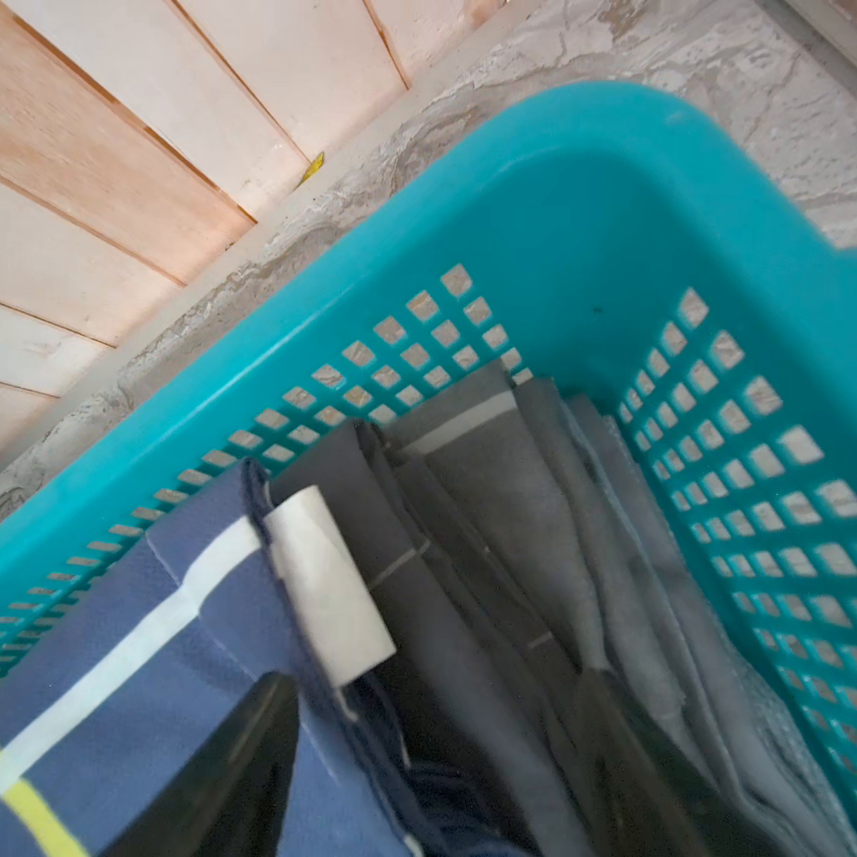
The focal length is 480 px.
grip width for the white tag seen at (318, 573): 0.6 in
line length the navy cloth seen at (118, 757) to the white tag seen at (318, 573): 2.8 in
